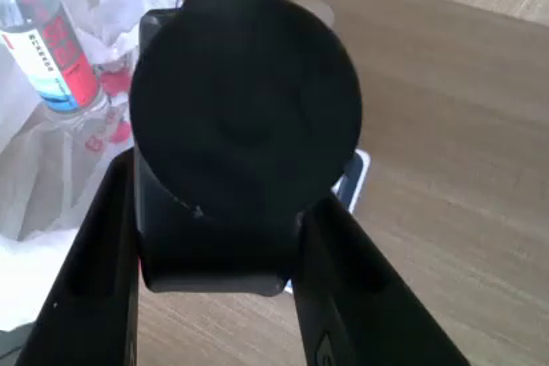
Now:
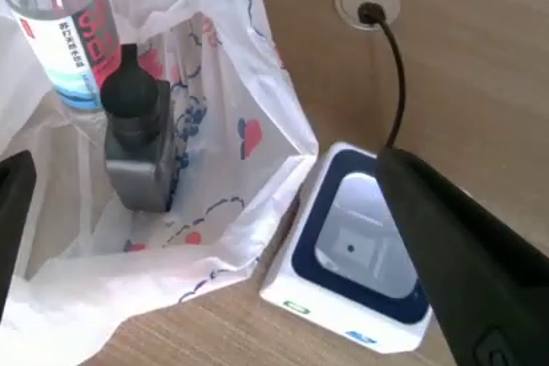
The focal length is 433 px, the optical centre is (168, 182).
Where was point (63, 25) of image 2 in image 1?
[31, 37]
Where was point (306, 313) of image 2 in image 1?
hidden
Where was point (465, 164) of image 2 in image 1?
[394, 143]
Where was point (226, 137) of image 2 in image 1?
hidden
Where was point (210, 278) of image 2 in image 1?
hidden
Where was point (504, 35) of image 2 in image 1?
[430, 37]
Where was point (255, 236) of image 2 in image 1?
hidden
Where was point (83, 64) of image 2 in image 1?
[53, 69]
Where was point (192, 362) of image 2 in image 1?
[150, 313]
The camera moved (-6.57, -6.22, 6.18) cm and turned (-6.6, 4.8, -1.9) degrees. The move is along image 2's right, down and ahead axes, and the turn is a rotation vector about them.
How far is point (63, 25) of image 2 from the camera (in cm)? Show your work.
In image 1: (31, 37)
Lens distortion: small
Corrected for the turn = (31, 37) rotated by (6.6, -4.8, 1.9) degrees = (-12, -32)
Disparity in x = -12 - 63 = -75 px
Pixels from centre = -12 - 168 = -180 px
Depth = (focal length × move right - pixels from centre × move ahead) / disparity = (433 × (-6.57) - (-180) × 6.18) / (-75) = (-2844.81 - (-1112.4)) / (-75) = -1732.41 / (-75) = 23.1 cm
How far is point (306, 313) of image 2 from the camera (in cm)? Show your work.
In image 1: hidden, so can't triangulate
Estimated depth ≈ 30.2 cm
